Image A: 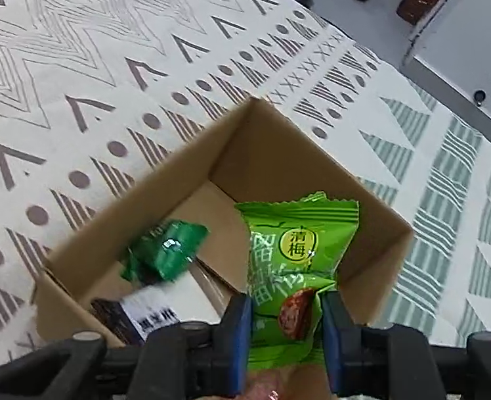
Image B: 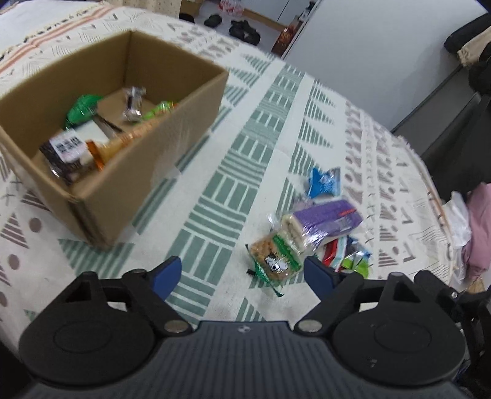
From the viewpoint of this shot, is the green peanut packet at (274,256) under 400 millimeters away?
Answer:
Yes.
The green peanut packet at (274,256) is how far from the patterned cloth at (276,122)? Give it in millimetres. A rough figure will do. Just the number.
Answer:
229
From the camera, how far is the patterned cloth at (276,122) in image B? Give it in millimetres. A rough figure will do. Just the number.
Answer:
350
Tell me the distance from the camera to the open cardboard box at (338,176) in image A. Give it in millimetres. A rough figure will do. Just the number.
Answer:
335
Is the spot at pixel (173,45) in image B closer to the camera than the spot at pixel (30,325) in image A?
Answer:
Yes.
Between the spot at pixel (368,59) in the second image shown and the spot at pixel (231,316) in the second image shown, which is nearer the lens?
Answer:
spot at pixel (231,316) in the second image shown
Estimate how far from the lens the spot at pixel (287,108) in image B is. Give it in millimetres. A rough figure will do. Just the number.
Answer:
385
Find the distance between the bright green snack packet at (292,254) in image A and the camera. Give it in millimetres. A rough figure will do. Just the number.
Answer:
149
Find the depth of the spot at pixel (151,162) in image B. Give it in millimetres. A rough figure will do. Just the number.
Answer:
159
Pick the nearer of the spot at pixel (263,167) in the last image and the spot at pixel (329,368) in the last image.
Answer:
spot at pixel (329,368) in the last image
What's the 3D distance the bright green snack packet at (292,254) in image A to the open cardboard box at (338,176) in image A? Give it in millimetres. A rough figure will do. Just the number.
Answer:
195
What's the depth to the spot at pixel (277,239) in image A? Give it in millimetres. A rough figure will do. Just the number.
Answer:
152
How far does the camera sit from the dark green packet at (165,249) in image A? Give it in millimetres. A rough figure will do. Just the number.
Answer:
301
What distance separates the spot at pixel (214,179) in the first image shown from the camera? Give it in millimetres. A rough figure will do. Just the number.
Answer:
396
